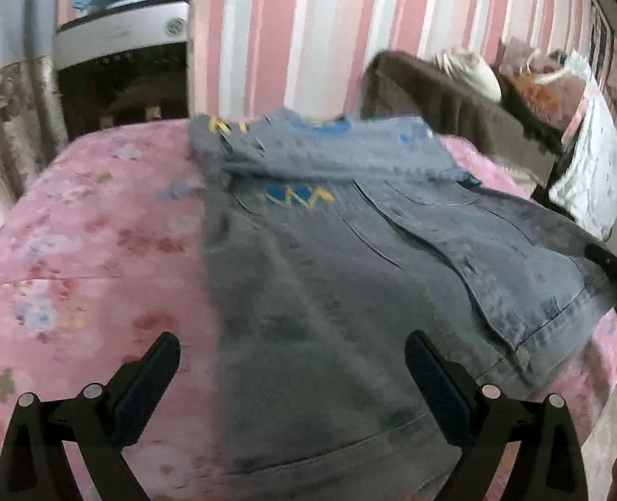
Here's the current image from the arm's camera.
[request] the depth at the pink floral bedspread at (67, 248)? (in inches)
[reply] 7.8 inches.
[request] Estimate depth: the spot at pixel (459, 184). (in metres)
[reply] 0.387 metres.
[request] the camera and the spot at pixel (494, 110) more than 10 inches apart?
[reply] Yes.
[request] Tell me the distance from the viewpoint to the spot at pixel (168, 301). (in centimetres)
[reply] 18.6 centimetres.
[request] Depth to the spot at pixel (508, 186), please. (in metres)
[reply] 0.492 metres.
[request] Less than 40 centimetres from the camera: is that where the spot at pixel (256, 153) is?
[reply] Yes.
